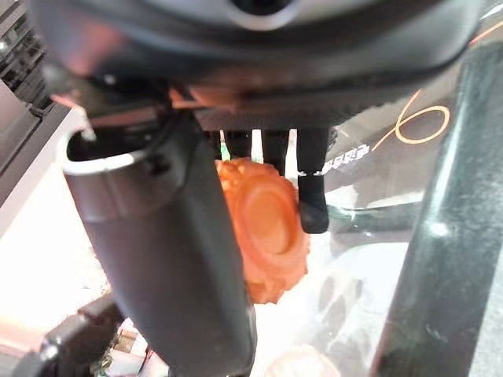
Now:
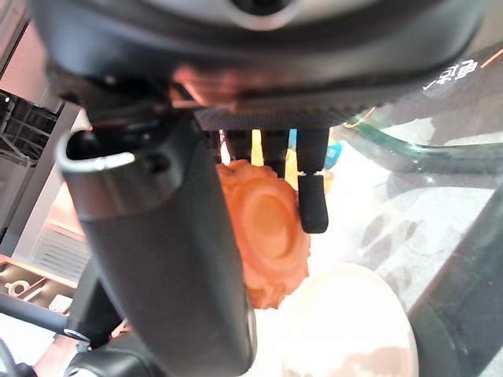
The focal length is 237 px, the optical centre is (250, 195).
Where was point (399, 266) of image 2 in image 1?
[357, 329]
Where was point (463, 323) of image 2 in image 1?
out of view
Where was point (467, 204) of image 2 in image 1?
[397, 258]
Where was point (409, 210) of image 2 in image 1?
[353, 268]
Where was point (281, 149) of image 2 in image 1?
on the gripper
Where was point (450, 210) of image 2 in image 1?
[386, 265]
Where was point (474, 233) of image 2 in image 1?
[409, 286]
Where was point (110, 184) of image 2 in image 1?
on the gripper
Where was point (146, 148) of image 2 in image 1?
on the gripper
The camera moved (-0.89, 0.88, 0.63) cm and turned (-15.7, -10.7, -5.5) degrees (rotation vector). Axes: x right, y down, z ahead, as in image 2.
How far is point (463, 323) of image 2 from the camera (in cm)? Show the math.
In image 1: out of view, so can't triangulate
Depth ≈ 18.2 cm
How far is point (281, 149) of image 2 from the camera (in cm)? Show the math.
In image 1: it moves with the camera, so can't triangulate
Depth ≈ 13.5 cm
